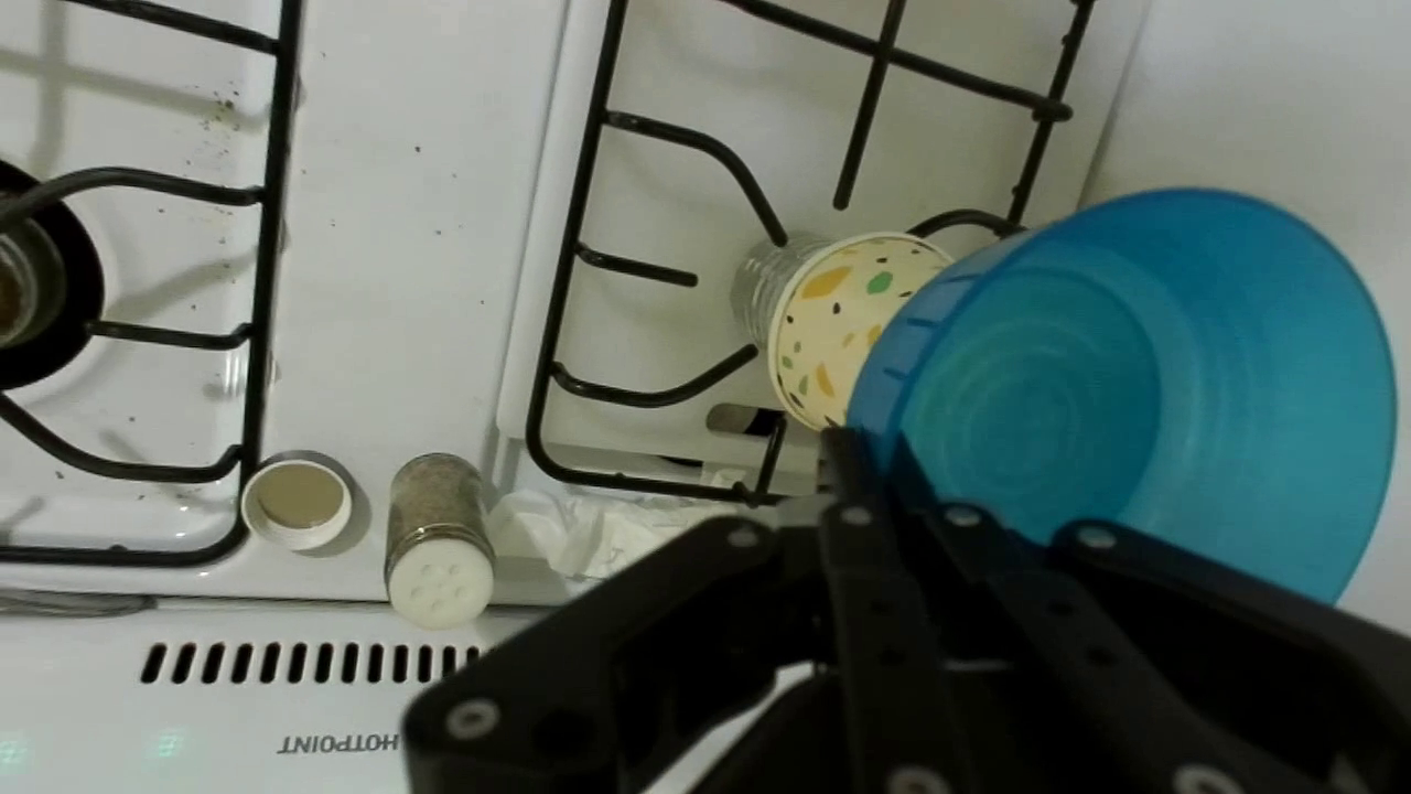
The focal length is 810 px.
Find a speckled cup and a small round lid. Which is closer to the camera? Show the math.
Speckled cup: at (844, 290), depth ≈ 28.3 cm
Small round lid: at (443, 571), depth ≈ 31.4 cm
Comparison: 28.3 < 31.4
Closer: speckled cup
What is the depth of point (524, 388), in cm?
38.5
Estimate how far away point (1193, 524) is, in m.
0.207
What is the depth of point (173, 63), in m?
0.327
